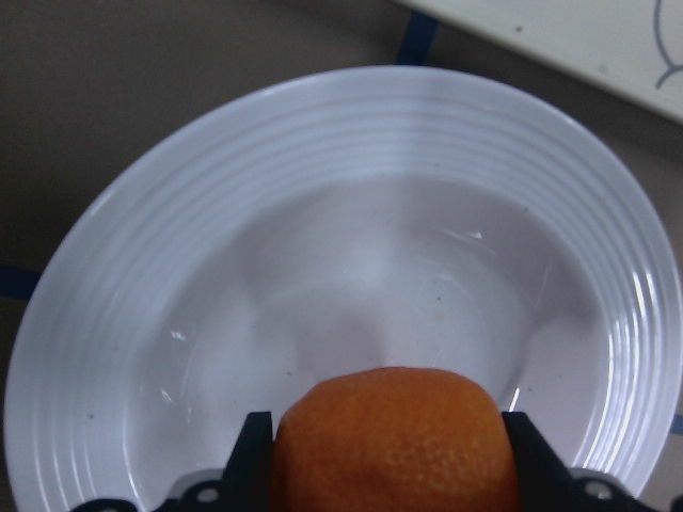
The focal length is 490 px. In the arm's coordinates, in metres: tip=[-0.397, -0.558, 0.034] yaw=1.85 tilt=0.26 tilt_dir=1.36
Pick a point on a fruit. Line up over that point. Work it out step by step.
Fruit: pixel (390, 442)
Going straight down, the gripper lands at: (359, 391)
Error right in the image ≈ -0.008 m (as if seen from straight overhead; perspective puts the point's pixel right of the landing spot)
Error up in the image ≈ 0.021 m (as if seen from straight overhead; perspective puts the point's pixel below the landing spot)
Image right, in the arm's axes = (cos(yaw), sin(yaw)) = (cos(1.85), sin(1.85)) = (-0.276, 0.961)
Image up, in the arm's axes = (-sin(yaw), cos(yaw)) = (-0.961, -0.276)
Move = error right * image right + error up * image up = -0.008 * (-0.276, 0.961) + 0.021 * (-0.961, -0.276) = (-0.018, -0.013) m
Target = tip + move = (-0.397, -0.558) + (-0.018, -0.013) = (-0.415, -0.571) m
Length of the move = sqrt((-0.018)^2 + (-0.013)^2) = 0.022 m
Lined up before the move (within 0.02 m)? 0.022 >= 0.02, so no
